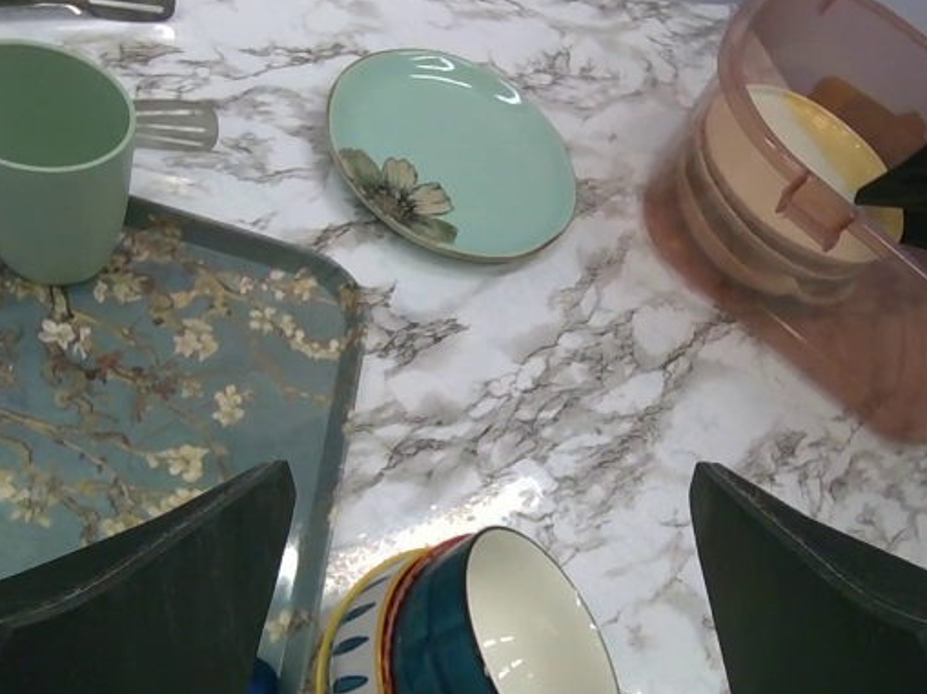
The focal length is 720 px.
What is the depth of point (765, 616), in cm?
10.5
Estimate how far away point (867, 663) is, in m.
0.074
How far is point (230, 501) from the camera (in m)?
0.119
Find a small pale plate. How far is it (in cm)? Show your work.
Pixel: (445, 148)
Endpoints: (357, 62), (541, 246)
Span in the image = √((541 - 357)² + (246 - 62)²) = 260 px
Actual span ≈ 19.7 cm
Depth = focal length · actual span / span in the image = 720 · 19.7 / 260 = 54.6 cm
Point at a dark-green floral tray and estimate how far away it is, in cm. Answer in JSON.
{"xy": [101, 399], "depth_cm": 37.2}
